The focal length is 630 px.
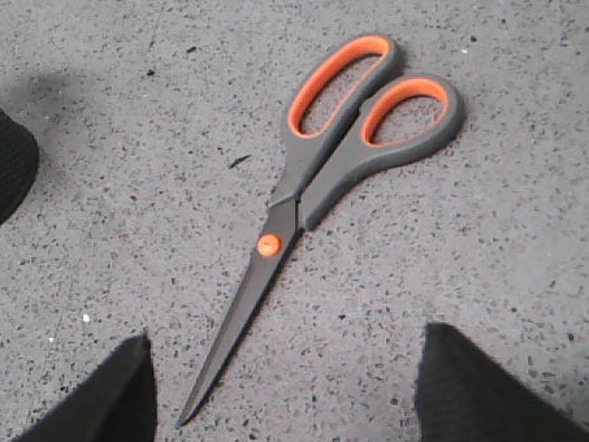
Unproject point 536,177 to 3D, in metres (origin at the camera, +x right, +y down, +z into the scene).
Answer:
(0.101, -0.018, 0.266)

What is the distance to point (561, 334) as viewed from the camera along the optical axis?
0.768 feet

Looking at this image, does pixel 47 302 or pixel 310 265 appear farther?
pixel 47 302

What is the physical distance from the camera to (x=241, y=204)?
0.300m

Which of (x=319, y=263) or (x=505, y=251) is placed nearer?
(x=505, y=251)

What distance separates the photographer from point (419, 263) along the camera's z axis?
26.2 cm

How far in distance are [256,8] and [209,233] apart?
14.5 cm

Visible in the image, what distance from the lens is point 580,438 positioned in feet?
0.256

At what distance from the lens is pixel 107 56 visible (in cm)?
37.7

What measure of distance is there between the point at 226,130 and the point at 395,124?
8.6 centimetres

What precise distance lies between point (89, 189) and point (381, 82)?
158mm

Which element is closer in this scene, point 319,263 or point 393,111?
point 319,263

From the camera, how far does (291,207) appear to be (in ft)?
0.930

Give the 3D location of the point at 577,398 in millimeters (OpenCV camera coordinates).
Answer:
(97, 61, 223)

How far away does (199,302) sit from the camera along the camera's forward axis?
28.1 cm

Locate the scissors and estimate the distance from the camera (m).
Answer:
[317, 167], 0.289 m

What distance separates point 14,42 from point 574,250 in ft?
1.148

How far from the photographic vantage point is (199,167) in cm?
31.8
